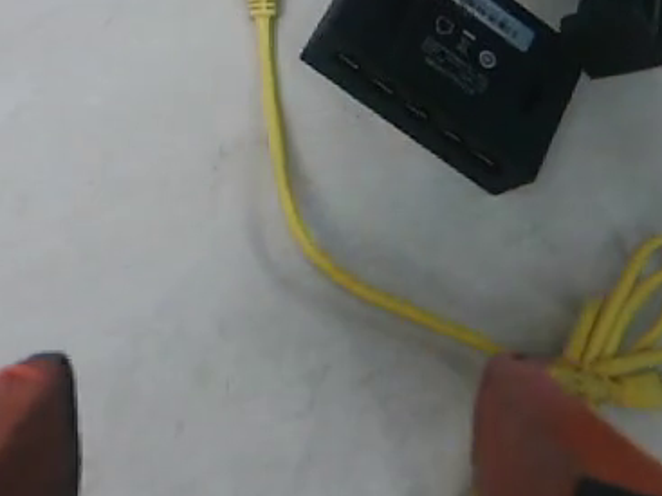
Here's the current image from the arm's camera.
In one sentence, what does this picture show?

It shows a yellow cable and a black device with a row of slots lying on a pale surface, with parts of a reddish gripper in the foreground.

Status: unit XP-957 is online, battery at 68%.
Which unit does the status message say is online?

XP-957

how far away is the table @ (276,394) from the camera in this shot
(in mm)

271 mm

Distance of the table @ (276,394) relative to the spot at (368,174)? (in mm)

80 mm

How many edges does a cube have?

12 edges

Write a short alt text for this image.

A yellow cable and a black slotted device on a pale surface, seen between gripper fingers.

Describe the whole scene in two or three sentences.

A yellow cable runs across a pale, whitish surface and ends in a bundled coil on the right. A black box-shaped device with a row of slots along one side and a label lies near the top. Blurry reddish gripper fingers show at the lower left and lower right.

